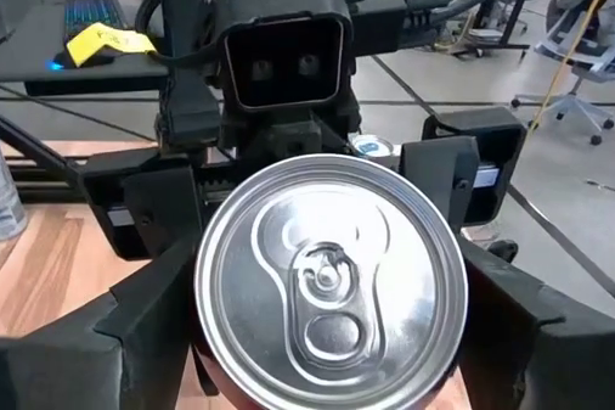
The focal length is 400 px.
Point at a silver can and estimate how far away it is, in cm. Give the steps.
Pixel: (329, 277)
Opposite edges: (195, 282), (466, 282)
Size in the image = 466 - 195 = 271 px
True size ~ 5.5 cm
Depth = focal length * true size / size in the image = 400 * 5.5 / 271 = 8.1 cm
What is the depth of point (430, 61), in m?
4.18
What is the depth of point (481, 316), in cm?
7.6
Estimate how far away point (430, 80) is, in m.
3.70
